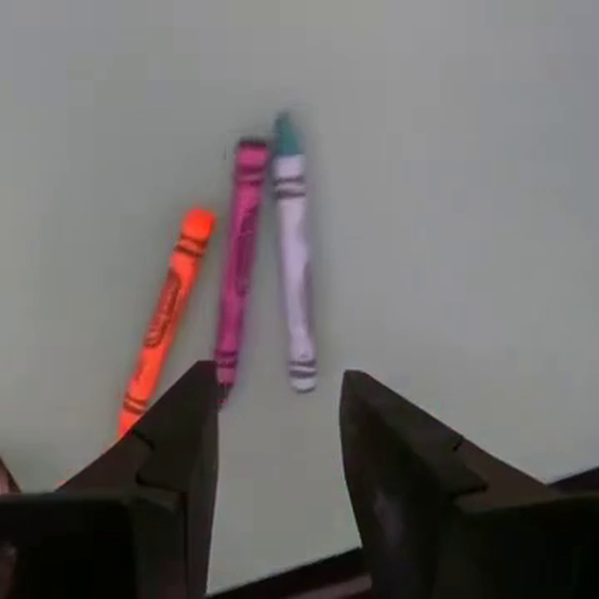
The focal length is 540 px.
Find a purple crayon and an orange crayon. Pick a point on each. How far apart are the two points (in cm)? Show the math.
Purple crayon: at (250, 157), depth ≈ 15.3 cm
Orange crayon: at (198, 223), depth ≈ 15.8 cm
Gap in the image plane ≈ 2.3 cm
Depth gap = 15.8 - 15.3 = 0.5 cm
Straight-line distance = √(gap in the image plane² + depth gap²) = √(2.3² + 0.5²) = 2.4 cm
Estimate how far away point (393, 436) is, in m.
0.079
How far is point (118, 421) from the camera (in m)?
0.185
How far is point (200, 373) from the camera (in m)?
0.099
